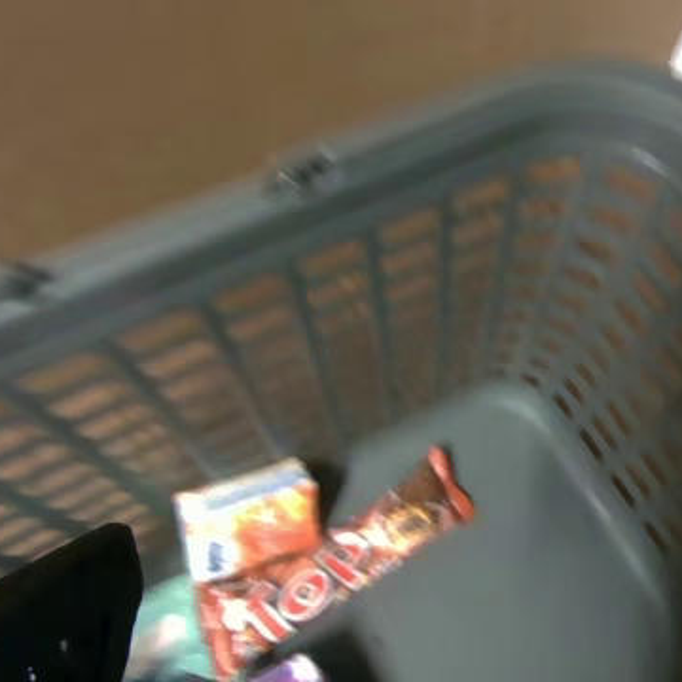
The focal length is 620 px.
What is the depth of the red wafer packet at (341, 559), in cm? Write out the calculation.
True size ≈ 17.3 cm
Endpoints: (205, 638), (461, 490)
Size in pixels = √((461 − 205)² + (638 − 490)²) = 296 px
Depth = focal length × true size / size in pixels = 620 × 17.3 / 296 = 36.2 cm
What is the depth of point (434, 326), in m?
0.331
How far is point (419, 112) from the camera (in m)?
0.224
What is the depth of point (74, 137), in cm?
29.5
